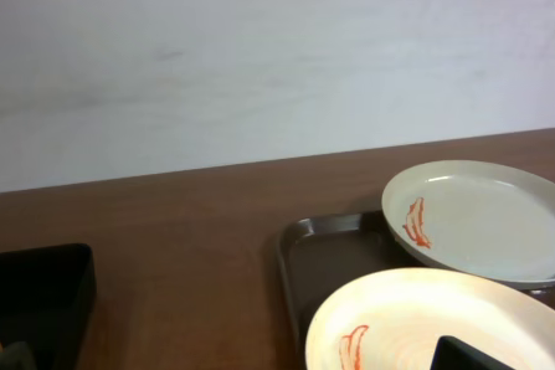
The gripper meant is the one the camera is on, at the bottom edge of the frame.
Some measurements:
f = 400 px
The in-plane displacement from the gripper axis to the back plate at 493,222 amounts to 26.2 cm right and 11.1 cm down.
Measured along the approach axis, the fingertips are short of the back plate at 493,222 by 29.7 cm.
